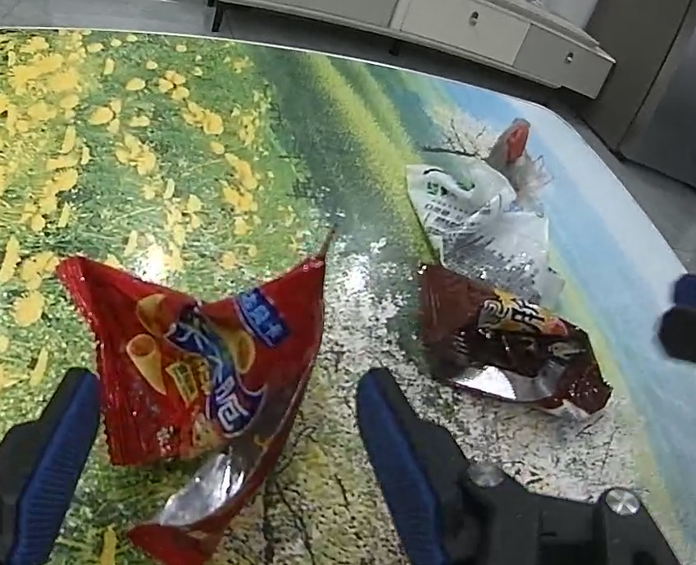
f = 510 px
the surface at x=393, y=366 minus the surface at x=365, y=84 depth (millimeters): -175
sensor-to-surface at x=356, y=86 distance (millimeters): 364
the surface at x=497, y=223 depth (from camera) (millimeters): 244
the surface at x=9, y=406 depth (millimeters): 129
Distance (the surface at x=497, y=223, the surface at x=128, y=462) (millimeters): 196
